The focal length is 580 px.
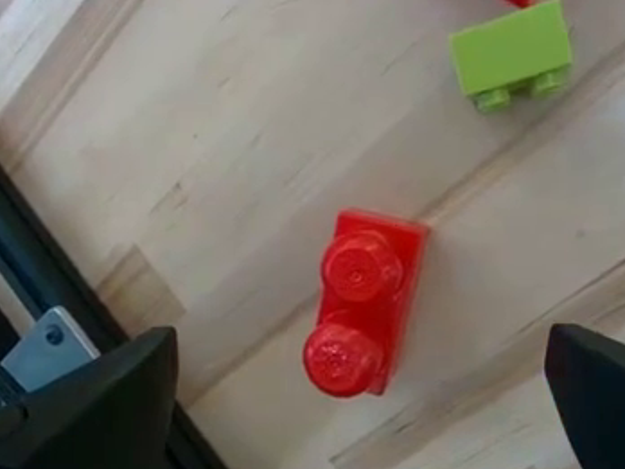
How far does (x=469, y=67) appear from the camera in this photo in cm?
17.4

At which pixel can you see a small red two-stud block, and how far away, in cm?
(361, 306), 19.9 cm

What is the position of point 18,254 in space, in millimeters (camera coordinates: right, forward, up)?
(-132, 261, -9)

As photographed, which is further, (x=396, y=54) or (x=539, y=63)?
(x=396, y=54)

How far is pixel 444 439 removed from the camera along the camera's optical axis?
22.5 centimetres

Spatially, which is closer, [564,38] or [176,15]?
[564,38]

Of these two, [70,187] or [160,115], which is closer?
[160,115]

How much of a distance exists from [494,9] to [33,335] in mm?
227

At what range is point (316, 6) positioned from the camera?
219 millimetres

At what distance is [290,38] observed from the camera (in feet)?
0.74

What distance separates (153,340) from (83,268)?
7.63 inches

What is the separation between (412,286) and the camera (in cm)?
20.7

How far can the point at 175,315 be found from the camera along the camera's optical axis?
260 mm

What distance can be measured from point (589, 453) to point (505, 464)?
0.459ft

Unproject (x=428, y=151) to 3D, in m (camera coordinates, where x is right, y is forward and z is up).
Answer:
(0.042, 0.213, 0.030)

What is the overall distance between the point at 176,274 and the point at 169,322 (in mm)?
23

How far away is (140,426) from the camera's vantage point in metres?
0.09

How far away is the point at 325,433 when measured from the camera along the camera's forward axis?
0.24 m
